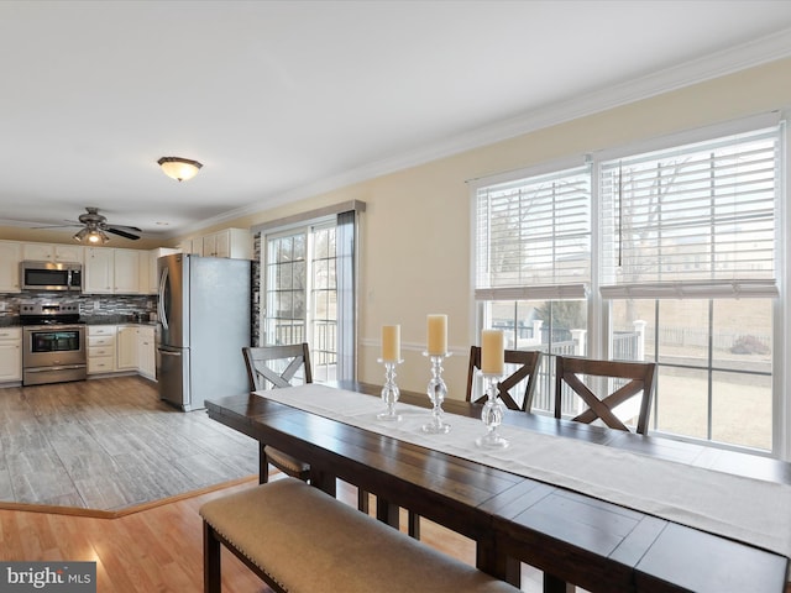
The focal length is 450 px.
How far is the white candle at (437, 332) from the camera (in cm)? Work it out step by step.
Edge pixels: (437, 314), (437, 356)
Real size ≈ 16.2 cm
Size in the image = 356 - 314 = 42 px
Depth = focal length × real size / size in the image = 450 × 16.2 / 42 = 173.6 cm
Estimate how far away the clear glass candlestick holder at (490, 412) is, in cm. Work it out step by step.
Edge pixels: (499, 376), (491, 449)
Real size ≈ 24.2 cm
Size in the image = √((499 - 491)² + (449 - 376)²) = 73 px
Depth = focal length × real size / size in the image = 450 × 24.2 / 73 = 149.2 cm
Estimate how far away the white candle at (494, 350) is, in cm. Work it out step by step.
Edge pixels: (492, 329), (492, 376)
Real size ≈ 15.5 cm
Size in the image = 376 - 329 = 47 px
Depth = focal length × real size / size in the image = 450 × 15.5 / 47 = 148.4 cm
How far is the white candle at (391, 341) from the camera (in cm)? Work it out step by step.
Edge pixels: (391, 325), (391, 362)
Real size ≈ 15.4 cm
Size in the image = 362 - 325 = 37 px
Depth = focal length × real size / size in the image = 450 × 15.4 / 37 = 187.3 cm
